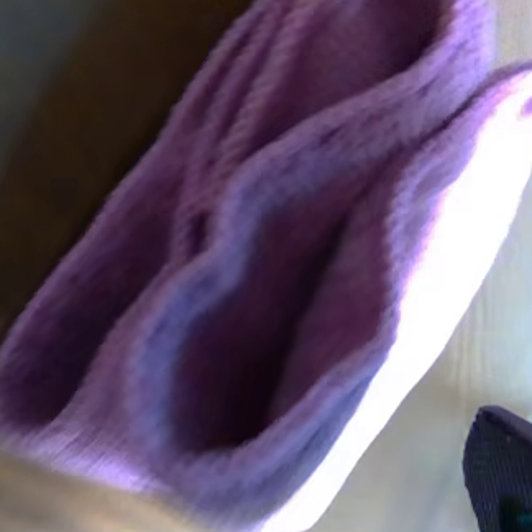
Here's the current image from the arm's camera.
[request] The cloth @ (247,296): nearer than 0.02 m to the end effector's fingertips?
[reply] No.
